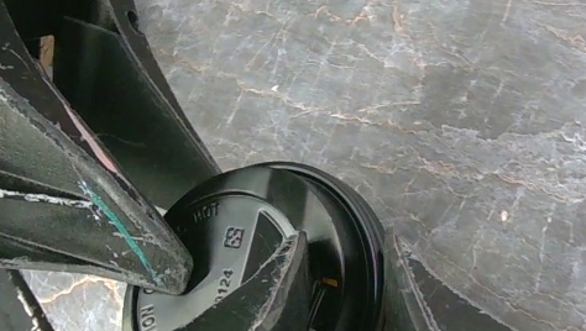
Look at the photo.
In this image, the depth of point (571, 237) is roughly 23 centimeters.
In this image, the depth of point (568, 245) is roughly 23 centimeters.
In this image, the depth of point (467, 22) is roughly 30 centimeters.
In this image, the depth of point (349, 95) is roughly 32 centimeters.
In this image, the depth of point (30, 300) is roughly 38 centimeters.
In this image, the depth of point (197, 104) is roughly 38 centimeters.
